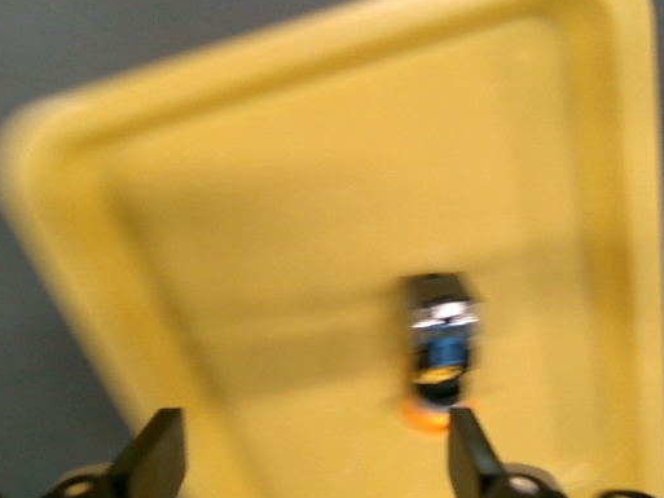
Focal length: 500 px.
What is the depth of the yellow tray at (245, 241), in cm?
24.9
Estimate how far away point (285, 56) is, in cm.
19.6
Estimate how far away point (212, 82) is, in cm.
19.7
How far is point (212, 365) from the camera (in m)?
0.273
